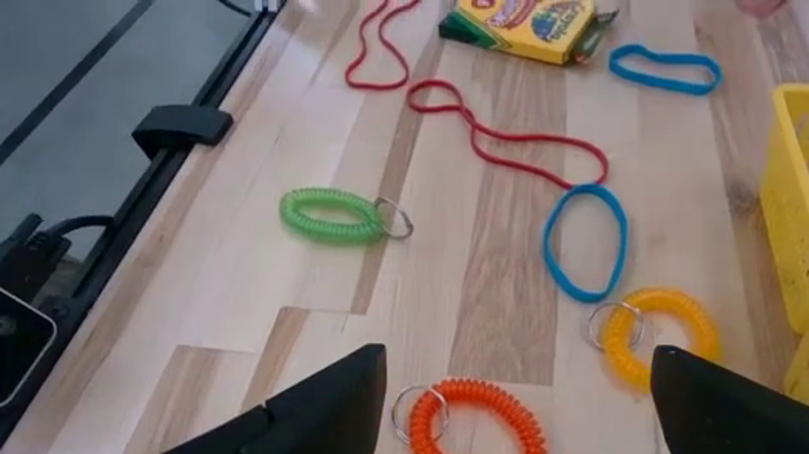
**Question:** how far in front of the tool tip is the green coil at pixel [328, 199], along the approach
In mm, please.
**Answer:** 177 mm

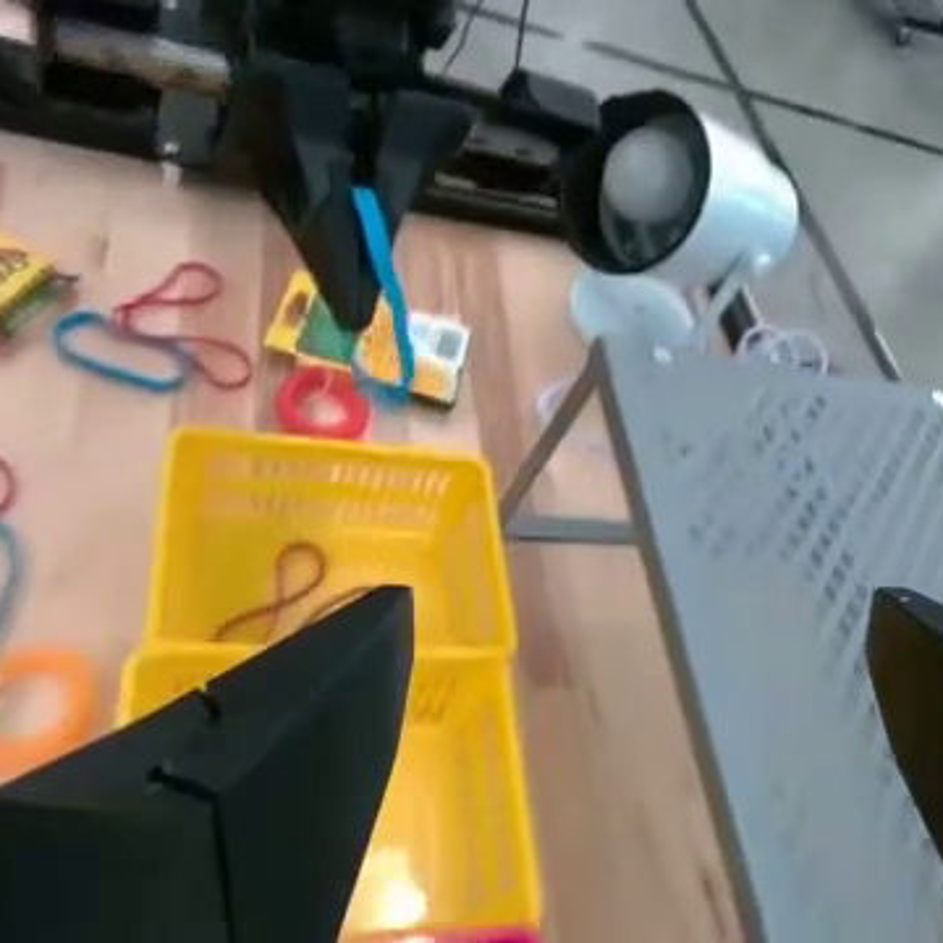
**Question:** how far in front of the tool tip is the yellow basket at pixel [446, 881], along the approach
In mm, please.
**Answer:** 184 mm

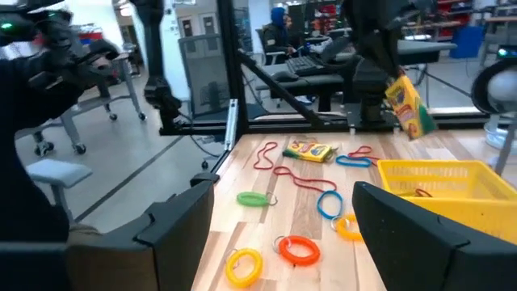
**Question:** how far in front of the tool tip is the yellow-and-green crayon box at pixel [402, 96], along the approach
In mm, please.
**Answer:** 329 mm

